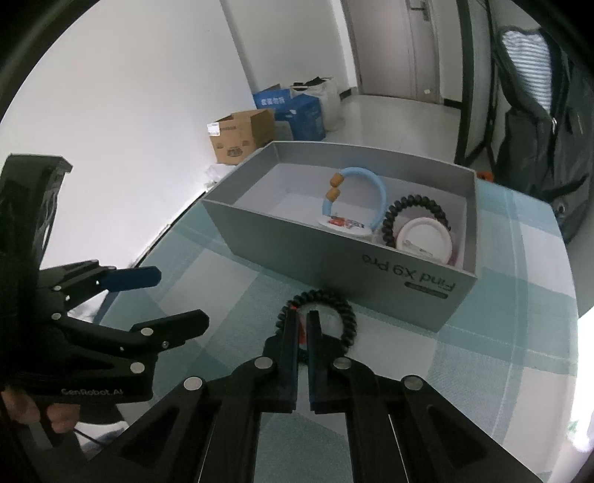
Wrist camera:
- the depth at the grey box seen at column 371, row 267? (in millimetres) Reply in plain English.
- The estimated depth of the grey box seen at column 371, row 267 from the camera is 108 mm.
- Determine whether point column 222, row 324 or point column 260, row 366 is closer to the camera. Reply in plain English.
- Of point column 222, row 324 and point column 260, row 366, the one in front from the camera's view is point column 260, row 366.
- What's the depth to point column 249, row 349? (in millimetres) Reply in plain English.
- Relative to the camera, point column 249, row 349 sits at a depth of 141 mm.
